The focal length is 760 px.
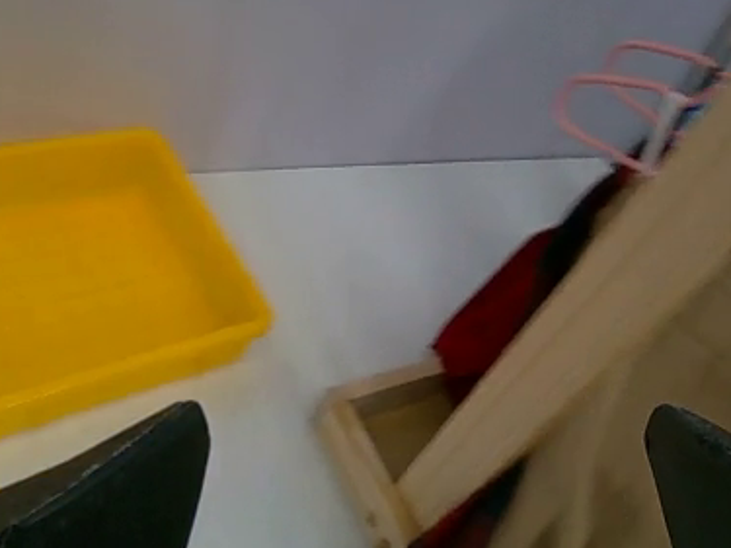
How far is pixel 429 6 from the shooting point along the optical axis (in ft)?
2.458

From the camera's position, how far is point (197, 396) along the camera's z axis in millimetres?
620

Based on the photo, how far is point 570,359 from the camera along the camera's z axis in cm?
39.4

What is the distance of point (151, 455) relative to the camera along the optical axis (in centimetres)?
12.0

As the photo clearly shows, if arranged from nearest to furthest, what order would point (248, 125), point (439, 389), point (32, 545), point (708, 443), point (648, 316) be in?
point (32, 545) < point (708, 443) < point (648, 316) < point (439, 389) < point (248, 125)

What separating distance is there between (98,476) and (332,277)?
0.642 meters

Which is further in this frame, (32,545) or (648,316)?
(648,316)

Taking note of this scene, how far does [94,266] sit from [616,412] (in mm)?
452

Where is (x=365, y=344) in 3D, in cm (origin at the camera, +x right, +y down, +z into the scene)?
(0.1, 6.5, 70.4)

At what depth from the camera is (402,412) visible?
0.662 meters

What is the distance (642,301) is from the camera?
1.133ft

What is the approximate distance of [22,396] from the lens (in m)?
0.519

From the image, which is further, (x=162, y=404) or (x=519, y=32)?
(x=519, y=32)

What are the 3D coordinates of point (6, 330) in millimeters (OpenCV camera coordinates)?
(-274, 44, 610)

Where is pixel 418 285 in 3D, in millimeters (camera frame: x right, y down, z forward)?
(55, 13, 771)

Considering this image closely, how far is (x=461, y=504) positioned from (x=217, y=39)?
17.85 inches

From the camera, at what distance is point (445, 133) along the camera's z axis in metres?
0.907

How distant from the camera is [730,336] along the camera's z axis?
44.4 centimetres

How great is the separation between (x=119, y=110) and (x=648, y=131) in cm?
72.1

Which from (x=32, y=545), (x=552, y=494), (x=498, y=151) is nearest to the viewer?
(x=32, y=545)

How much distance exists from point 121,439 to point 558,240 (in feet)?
1.348

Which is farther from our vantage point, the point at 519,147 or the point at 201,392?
the point at 519,147

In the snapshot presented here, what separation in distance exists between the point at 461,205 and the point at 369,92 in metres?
0.165
